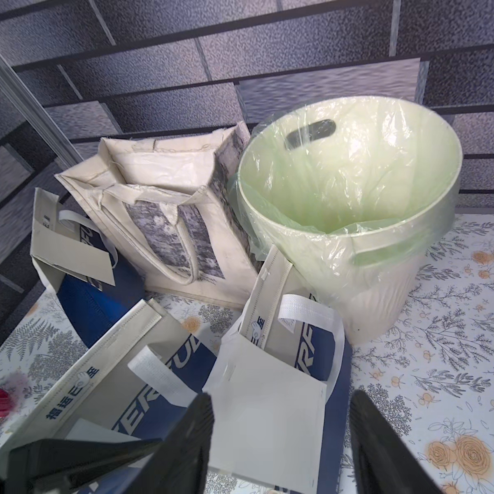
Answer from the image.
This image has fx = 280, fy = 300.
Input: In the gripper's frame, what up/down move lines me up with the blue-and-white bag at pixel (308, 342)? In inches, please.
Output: 5.8 inches down
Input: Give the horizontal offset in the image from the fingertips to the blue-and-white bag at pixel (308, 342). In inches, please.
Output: 1.4 inches right
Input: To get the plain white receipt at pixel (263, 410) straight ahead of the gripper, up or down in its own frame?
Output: down
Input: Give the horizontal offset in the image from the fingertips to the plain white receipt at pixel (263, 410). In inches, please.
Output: 0.5 inches left
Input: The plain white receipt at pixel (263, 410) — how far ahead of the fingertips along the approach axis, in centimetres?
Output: 9.5 centimetres
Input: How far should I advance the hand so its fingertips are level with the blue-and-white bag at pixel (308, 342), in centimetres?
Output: 18.1 centimetres
